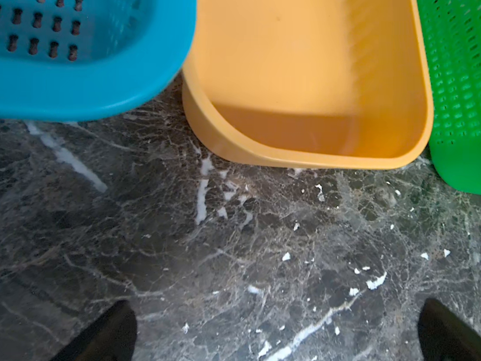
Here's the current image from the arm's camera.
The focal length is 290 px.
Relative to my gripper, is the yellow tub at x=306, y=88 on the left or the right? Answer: right
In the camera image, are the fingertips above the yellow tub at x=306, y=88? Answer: nope
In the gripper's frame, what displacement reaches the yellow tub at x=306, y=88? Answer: 2.5 cm to the right; 2.4 cm up; 16.4 cm forward
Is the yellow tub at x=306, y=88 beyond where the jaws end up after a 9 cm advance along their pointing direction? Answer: yep
